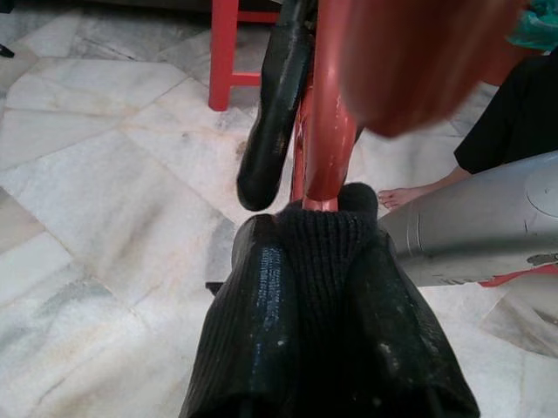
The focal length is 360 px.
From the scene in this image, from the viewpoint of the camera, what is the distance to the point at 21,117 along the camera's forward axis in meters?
1.01

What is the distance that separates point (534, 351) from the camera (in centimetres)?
89.7

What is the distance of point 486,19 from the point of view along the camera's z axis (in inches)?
2.53

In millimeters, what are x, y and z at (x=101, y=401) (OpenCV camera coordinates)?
(-369, 386, 701)

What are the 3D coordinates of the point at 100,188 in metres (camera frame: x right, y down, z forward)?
(-0.489, -0.055, 0.927)

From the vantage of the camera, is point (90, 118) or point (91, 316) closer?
point (91, 316)

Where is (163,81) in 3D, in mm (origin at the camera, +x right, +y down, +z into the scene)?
(-396, -418, 1140)

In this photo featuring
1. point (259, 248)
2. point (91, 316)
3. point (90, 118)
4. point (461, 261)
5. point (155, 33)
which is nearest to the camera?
point (259, 248)

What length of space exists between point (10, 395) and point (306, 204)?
0.90 meters

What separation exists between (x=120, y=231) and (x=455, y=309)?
2.910ft

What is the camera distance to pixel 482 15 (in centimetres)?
6.3

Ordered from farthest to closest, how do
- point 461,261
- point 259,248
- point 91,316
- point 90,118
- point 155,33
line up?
point 155,33
point 90,118
point 91,316
point 461,261
point 259,248

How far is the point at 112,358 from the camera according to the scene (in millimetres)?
739

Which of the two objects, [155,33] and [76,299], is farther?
[155,33]

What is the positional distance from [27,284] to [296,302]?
0.95 meters

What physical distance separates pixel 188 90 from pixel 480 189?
3.416 ft

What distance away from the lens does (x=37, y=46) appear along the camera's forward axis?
3.786 feet

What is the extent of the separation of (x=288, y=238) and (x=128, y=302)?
0.83 meters

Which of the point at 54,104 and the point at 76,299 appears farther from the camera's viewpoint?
the point at 54,104

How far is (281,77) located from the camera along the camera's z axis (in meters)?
0.12

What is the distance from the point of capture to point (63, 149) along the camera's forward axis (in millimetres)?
973

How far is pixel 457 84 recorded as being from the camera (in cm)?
7.5

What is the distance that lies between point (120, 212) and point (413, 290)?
3.108 ft
